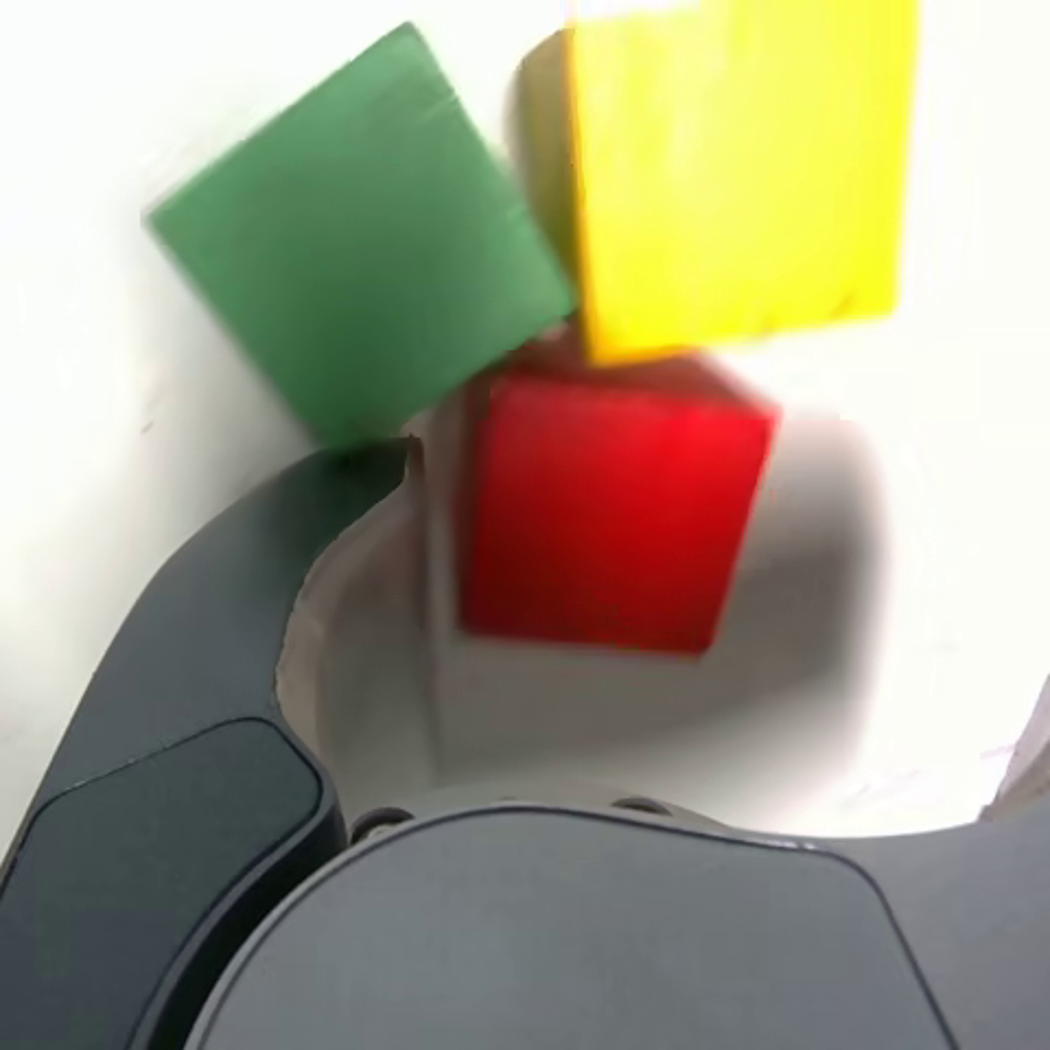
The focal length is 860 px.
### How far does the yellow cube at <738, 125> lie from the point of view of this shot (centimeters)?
From where the picture was taken, the yellow cube at <738, 125> is about 10.7 cm away.

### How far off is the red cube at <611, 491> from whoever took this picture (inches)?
The depth of the red cube at <611, 491> is 4.8 in.

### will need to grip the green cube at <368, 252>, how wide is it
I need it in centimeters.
For the green cube at <368, 252>, the width is 4.0 cm.

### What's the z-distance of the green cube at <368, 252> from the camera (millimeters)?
From the viewpoint of this photo, the green cube at <368, 252> is 110 mm away.

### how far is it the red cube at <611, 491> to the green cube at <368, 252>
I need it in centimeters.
The estimated distance from the green cube at <368, 252> to the red cube at <611, 491> is 4.7 cm.

